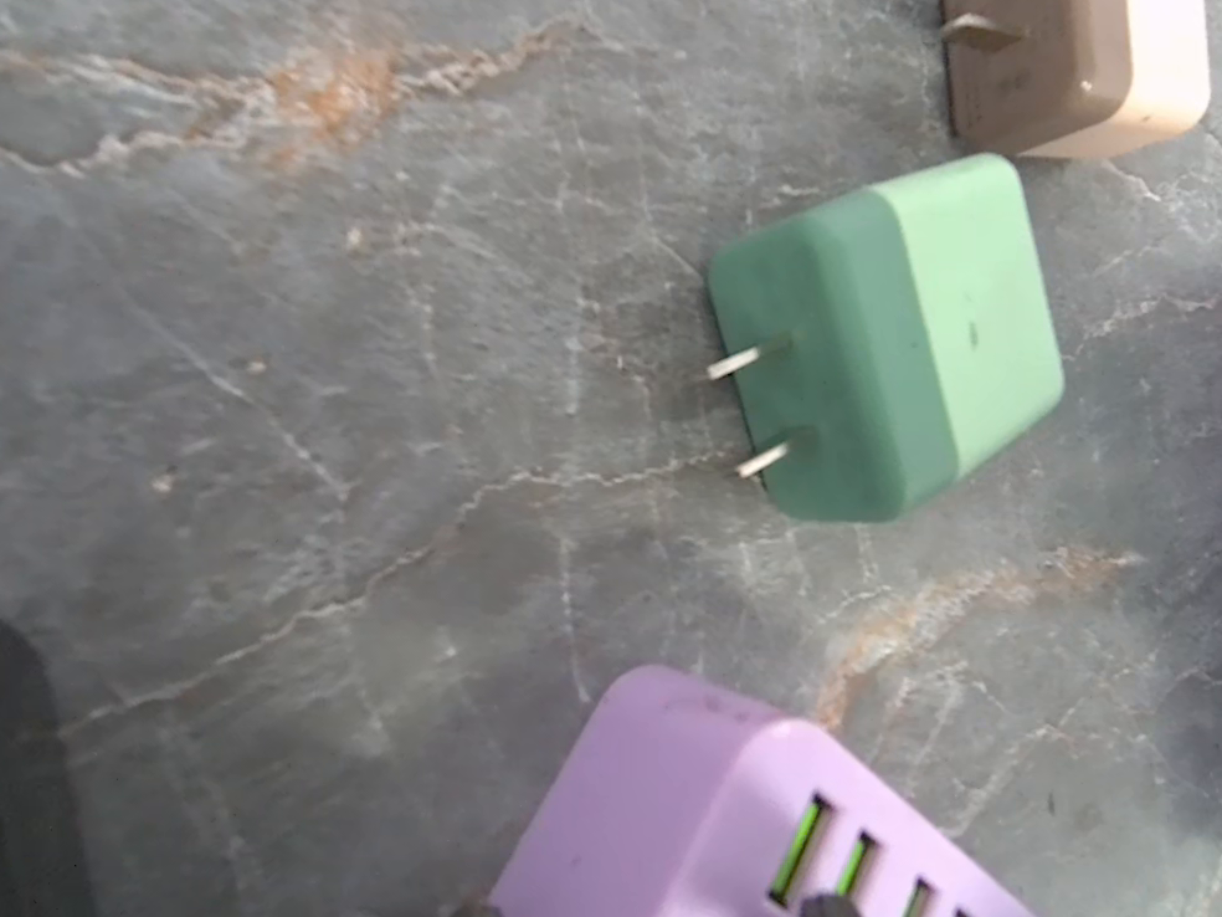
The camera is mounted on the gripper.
Q1. If the camera rolled a half turn around its lens axis, which side of the image would the brown plug at x=1067, y=3 be on, left or right?
A1. left

Q2. After swapping the loose green plug at x=883, y=338 with the brown plug at x=1067, y=3, is the brown plug at x=1067, y=3 on the right or left side of the loose green plug at x=883, y=338, as seen by the camera?
A2. left

Q3. Starting a slow upward pan at the bottom of the picture, which would a viewer see before the other: the brown plug at x=1067, y=3 or the loose green plug at x=883, y=338?
A3. the loose green plug

